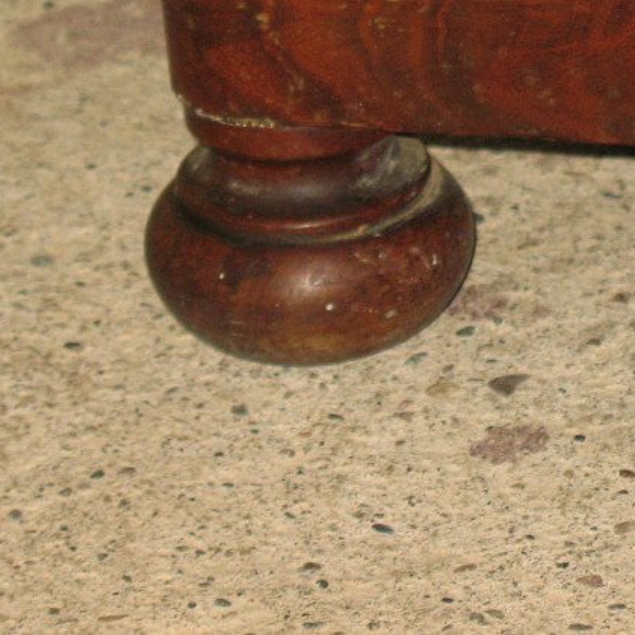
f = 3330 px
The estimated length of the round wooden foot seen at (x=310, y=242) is 9.5 cm.
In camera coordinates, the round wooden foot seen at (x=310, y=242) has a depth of 96.3 cm.
